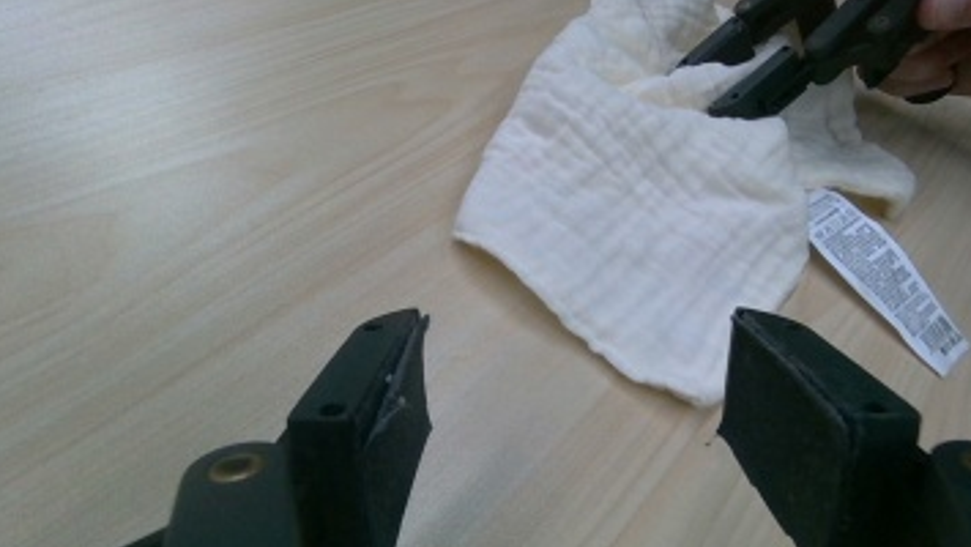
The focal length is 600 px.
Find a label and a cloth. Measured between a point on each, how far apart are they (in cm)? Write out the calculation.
Label: pixel (854, 244), depth ≈ 24.4 cm
Cloth: pixel (633, 206), depth ≈ 23.2 cm
Difference in the image plane ≈ 9.5 cm
Depth difference = 24.4 - 23.2 = 1.2 cm
Distance = sqrt(difference in the image plane^2 + depth difference^2) = sqrt(9.5^2 + 1.2^2) = 9.6 cm
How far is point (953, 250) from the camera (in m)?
0.266
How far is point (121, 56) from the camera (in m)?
0.228
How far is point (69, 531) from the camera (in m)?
0.130
